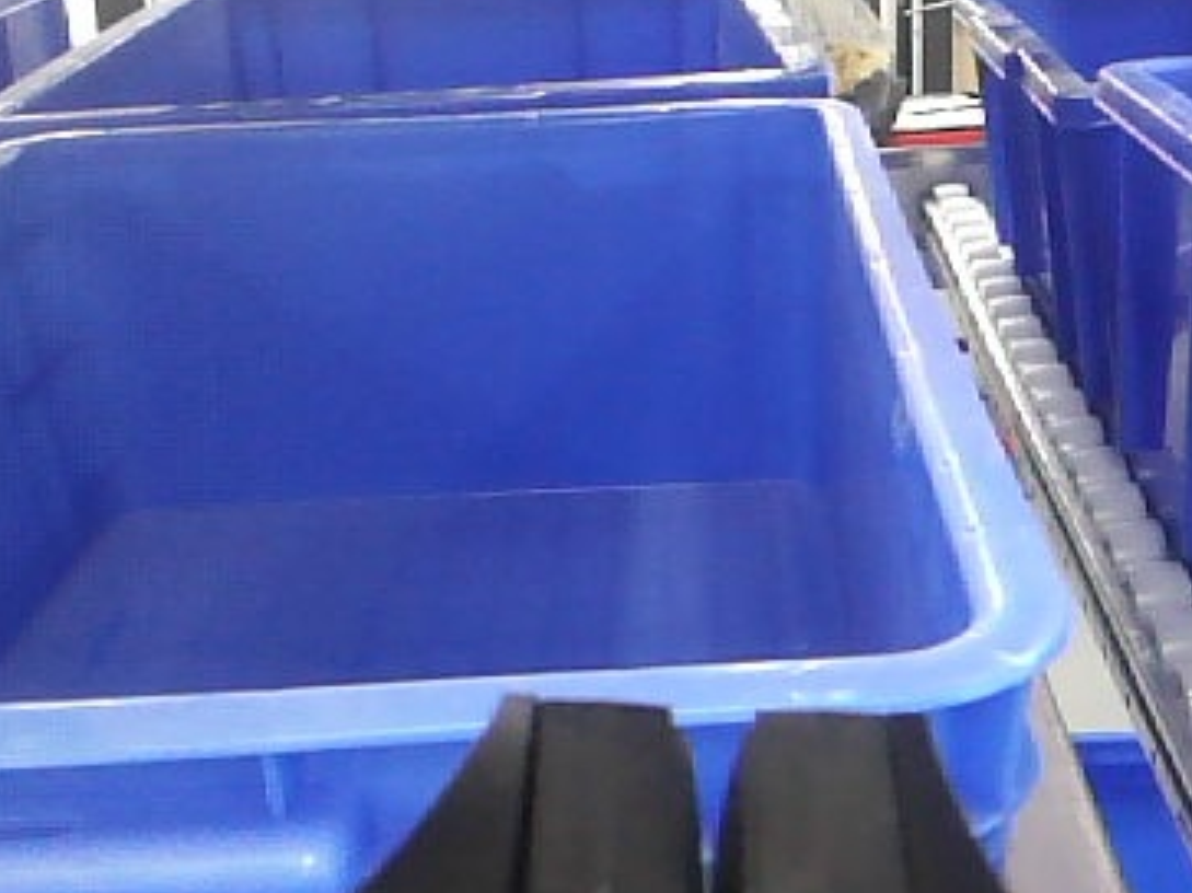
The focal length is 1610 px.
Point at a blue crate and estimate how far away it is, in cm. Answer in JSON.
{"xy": [625, 24], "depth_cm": 109.6}
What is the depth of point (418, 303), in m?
0.637
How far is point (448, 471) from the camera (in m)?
0.664
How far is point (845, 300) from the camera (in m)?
0.514
